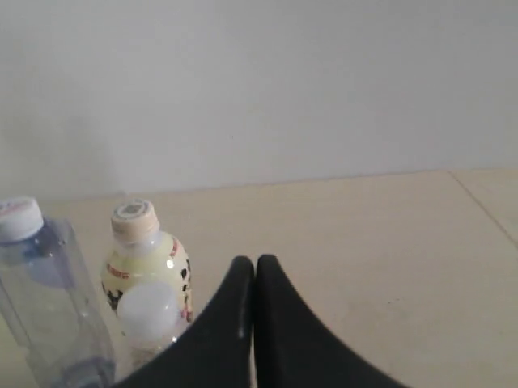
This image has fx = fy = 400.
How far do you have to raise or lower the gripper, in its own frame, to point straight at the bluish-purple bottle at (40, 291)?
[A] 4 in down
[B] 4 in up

[A]

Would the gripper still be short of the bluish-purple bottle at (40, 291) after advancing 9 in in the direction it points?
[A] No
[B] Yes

[A]

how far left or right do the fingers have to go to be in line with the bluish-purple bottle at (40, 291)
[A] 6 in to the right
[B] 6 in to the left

[B]

